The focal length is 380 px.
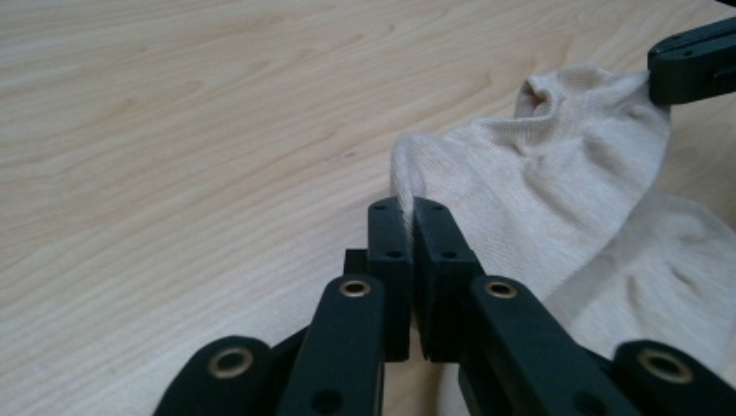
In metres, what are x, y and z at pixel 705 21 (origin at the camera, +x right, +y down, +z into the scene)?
(0.339, -0.186, 0.373)

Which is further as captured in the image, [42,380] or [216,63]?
[216,63]

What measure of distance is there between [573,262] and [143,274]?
0.546 feet

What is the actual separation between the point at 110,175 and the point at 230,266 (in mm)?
89

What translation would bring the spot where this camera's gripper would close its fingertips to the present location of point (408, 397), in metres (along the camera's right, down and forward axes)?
(0.005, 0.062, 0.021)

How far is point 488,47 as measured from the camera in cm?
30.5

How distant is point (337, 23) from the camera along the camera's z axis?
12.50 inches

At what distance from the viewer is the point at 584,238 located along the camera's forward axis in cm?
12.8

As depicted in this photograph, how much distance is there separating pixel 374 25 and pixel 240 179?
0.200 meters

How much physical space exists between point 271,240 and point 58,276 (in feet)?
0.290

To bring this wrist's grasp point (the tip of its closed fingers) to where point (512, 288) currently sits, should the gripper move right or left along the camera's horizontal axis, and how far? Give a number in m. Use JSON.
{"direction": "right", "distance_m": 0.017}

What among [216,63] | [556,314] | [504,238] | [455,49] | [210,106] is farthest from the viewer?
[455,49]

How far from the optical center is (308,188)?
0.196 m

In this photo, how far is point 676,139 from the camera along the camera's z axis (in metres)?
0.240

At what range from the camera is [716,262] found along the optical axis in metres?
0.175

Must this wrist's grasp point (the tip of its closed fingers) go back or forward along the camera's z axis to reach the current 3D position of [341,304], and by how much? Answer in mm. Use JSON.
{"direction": "back", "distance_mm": 45}

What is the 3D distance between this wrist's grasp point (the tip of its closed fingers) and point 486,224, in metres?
0.029

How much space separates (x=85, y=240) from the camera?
16.8 cm

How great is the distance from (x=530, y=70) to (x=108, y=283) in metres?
0.299

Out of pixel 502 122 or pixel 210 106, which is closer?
pixel 502 122

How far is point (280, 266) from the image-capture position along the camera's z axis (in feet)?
0.544

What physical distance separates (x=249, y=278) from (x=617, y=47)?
1.156ft

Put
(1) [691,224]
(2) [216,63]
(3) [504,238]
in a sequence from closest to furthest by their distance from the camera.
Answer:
(3) [504,238] < (1) [691,224] < (2) [216,63]

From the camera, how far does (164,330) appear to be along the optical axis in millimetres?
145

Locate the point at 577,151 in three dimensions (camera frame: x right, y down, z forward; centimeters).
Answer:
(9.0, -2.4, 16.0)

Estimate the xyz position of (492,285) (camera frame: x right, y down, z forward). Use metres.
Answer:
(0.024, 0.015, 0.072)
